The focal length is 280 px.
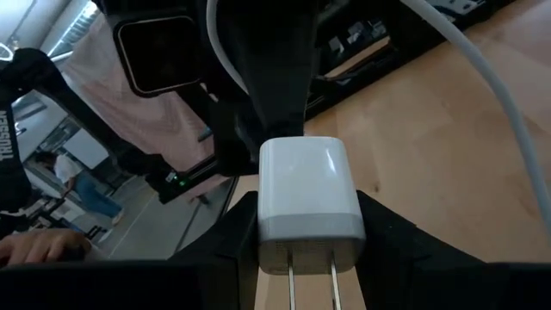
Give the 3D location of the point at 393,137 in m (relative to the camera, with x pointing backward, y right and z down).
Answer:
(-0.315, 0.132, -0.020)

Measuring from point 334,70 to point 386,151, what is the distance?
33.3 cm

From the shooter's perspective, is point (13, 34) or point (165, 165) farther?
point (13, 34)

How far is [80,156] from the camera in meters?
4.092

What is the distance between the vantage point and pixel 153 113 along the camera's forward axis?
88.74 inches

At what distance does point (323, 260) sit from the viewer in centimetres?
8.5

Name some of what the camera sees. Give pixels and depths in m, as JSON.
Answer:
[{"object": "white adapter cube", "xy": [307, 198], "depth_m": 0.085}]

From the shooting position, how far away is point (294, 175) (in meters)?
0.090

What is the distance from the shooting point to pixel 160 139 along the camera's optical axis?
7.687 ft

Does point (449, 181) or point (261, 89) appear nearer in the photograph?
point (261, 89)

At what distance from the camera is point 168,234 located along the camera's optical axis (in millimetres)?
2719

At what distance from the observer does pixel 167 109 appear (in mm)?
2219

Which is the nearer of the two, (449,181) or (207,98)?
(449,181)

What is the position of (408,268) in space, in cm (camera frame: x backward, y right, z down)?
(-6.0, 2.9, 2.5)

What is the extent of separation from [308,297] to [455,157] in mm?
173

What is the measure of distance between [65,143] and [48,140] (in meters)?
0.243

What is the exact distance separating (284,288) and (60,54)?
200.45 inches

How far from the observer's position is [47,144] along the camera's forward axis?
402.0cm
